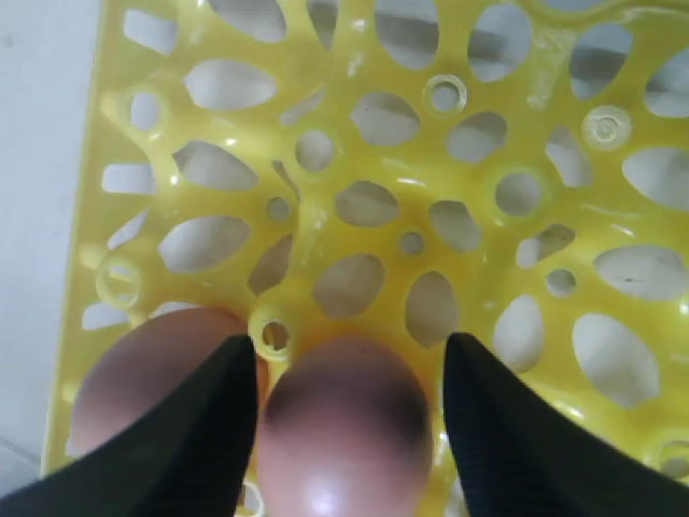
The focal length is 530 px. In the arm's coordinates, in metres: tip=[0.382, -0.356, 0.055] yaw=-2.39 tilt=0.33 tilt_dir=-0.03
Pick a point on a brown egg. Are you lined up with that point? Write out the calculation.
Brown egg: at (342, 451)
Spot straight below the gripper: (350, 375)
Offset right in the picture ≈ 0.002 m
Offset up in the picture ≈ -0.010 m
Picture right, in the arm's axes = (cos(yaw), sin(yaw)) = (cos(-2.39), sin(-2.39)) = (-0.731, -0.683)
Picture up, in the arm's axes = (-sin(yaw), cos(yaw)) = (0.683, -0.731)
Move = offset right × picture right + offset up × picture up = 0.002 × (-0.731, -0.683) + (-0.010) × (0.683, -0.731) = (-0.008, 0.006) m
Target = tip + move = (0.382, -0.356) + (-0.008, 0.006) = (0.374, -0.350) m
Length of the move = √((-0.008)² + 0.006²) = 0.010 m
Lined up (within 0.02 m)? 0.010 < 0.02, so yes
